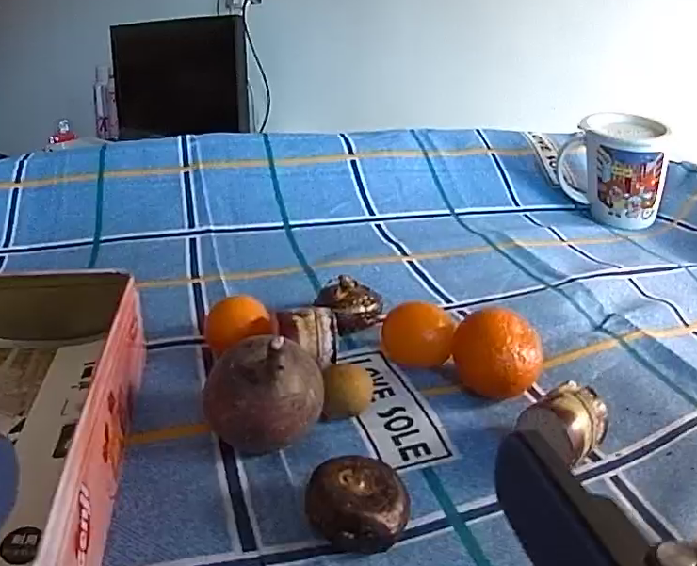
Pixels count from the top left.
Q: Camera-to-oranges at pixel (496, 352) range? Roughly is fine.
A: 263mm
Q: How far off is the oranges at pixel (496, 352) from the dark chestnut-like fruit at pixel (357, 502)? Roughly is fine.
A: 109mm
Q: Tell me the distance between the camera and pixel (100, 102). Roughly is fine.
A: 2316mm
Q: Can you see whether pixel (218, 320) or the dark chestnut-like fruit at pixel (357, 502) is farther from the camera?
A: pixel (218, 320)
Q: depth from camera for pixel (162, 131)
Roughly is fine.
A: 1975mm
